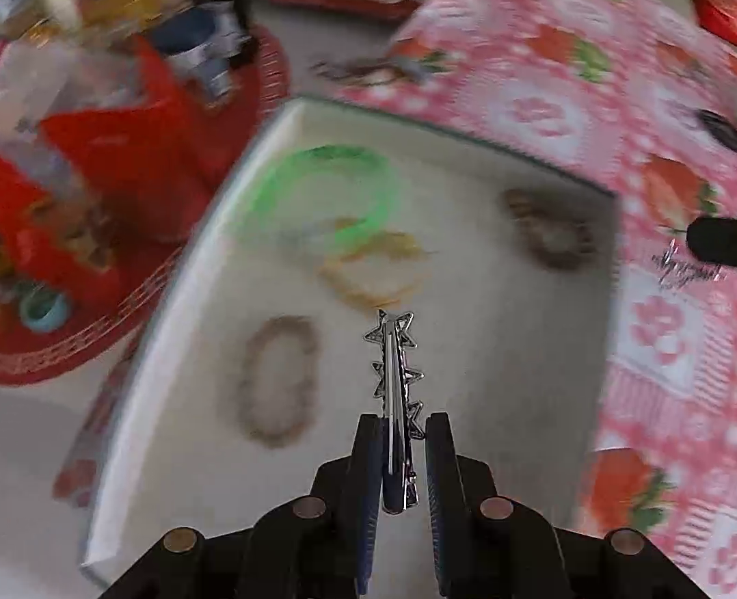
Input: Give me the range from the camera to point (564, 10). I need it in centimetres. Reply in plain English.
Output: 35.3 cm, roughly.
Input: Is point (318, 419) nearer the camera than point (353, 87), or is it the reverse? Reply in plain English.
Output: Point (318, 419), I think.
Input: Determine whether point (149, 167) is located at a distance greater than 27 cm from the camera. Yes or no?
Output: Yes.
